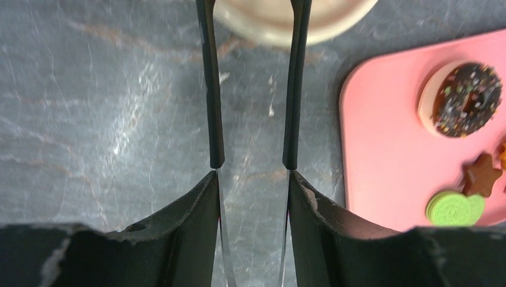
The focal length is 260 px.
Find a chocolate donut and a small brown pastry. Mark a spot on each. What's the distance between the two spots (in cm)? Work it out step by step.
Chocolate donut: pixel (468, 97), depth ≈ 22.1 cm
Small brown pastry: pixel (482, 174), depth ≈ 27.5 cm
Difference in the image plane ≈ 9.5 cm
Depth difference = 27.5 - 22.1 = 5.4 cm
Total distance = √(difference in the image plane² + depth difference²) = √(9.5² + 5.4²) = 10.9 cm
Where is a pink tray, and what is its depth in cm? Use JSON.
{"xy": [403, 161], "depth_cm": 25.6}
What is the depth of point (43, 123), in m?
0.17
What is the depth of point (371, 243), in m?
0.04
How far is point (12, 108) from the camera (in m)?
0.17
